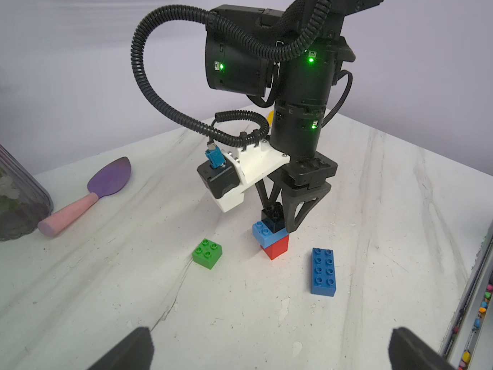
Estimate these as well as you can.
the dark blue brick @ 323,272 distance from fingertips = 27 cm.
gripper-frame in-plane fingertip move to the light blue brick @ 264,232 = Left: 2 cm; down: 10 cm.
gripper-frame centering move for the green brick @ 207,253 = Left: 10 cm; down: 14 cm.
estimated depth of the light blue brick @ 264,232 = 35 cm.
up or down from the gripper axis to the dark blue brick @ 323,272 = Down.
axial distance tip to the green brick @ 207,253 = 23 cm.
